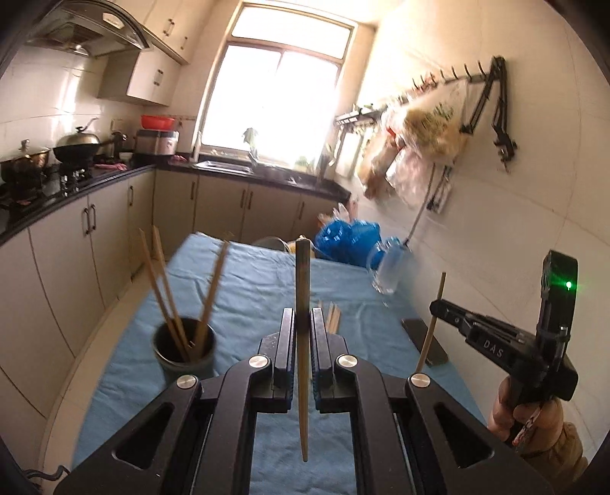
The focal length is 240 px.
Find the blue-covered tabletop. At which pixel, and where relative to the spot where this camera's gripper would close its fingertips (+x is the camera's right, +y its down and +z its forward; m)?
[248,289], offset (-0.127, 0.048, 0.401)

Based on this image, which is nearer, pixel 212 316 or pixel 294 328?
pixel 294 328

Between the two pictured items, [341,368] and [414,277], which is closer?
[341,368]

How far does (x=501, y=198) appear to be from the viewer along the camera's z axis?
47.9 cm

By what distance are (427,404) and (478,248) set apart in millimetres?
709

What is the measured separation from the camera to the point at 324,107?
188.1 cm

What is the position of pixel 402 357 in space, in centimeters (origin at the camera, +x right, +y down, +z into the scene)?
(22.1, 23.0, 45.1)

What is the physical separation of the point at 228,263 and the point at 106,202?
0.890 m

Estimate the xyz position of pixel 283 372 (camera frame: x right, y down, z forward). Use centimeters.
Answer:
(-0.7, 4.2, 7.6)

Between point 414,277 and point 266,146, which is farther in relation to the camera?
point 266,146

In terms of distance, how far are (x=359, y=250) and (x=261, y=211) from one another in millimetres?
899

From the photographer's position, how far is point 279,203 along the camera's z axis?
1611mm

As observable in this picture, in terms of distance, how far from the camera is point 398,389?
0.066 m

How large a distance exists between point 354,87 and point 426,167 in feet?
4.952

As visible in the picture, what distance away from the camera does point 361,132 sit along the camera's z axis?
1526mm

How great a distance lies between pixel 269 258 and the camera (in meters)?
0.695

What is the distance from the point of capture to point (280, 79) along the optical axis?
5.632 feet

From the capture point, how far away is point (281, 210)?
1.635 meters
